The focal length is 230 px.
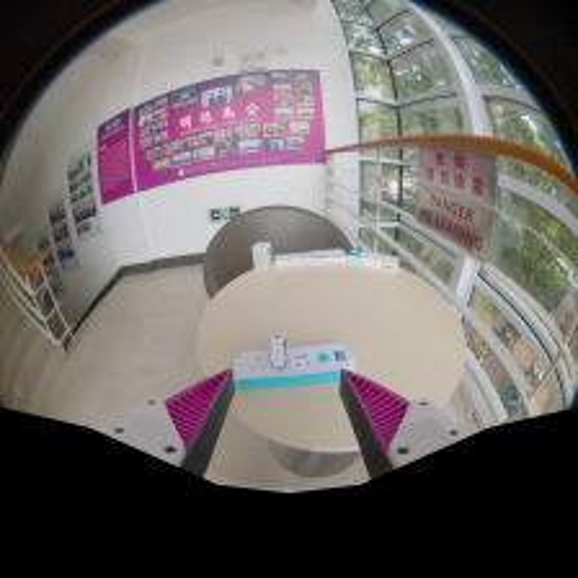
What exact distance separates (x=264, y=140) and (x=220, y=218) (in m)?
0.981

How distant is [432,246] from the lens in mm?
1874

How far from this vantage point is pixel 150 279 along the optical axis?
234.3 centimetres

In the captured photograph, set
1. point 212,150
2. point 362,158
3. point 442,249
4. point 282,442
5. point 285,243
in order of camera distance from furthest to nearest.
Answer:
point 362,158
point 212,150
point 442,249
point 285,243
point 282,442

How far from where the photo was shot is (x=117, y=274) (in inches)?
96.77

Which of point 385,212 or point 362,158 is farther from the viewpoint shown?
point 385,212

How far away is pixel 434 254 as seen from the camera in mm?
1870

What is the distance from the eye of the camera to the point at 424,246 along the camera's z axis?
2.056 meters

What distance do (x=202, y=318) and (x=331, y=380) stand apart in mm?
307

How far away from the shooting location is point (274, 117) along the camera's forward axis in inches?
71.01

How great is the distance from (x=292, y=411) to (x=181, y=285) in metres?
2.229

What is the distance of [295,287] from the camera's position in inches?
22.12

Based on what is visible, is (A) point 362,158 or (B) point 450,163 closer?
(B) point 450,163

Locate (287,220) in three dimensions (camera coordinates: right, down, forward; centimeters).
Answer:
(-0.9, -39.1, 126.7)

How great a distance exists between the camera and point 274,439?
0.806ft

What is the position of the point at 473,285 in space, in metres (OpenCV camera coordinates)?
(1.476, -0.025, 1.350)

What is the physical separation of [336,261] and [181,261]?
241.2cm

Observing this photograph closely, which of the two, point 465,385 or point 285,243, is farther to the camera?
point 285,243

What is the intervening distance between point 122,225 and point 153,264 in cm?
70.0

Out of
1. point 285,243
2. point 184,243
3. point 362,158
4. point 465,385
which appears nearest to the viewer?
point 465,385

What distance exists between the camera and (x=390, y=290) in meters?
0.530

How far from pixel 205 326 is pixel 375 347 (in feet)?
1.115

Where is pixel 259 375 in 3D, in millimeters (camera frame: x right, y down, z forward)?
(-43, 125, 305)
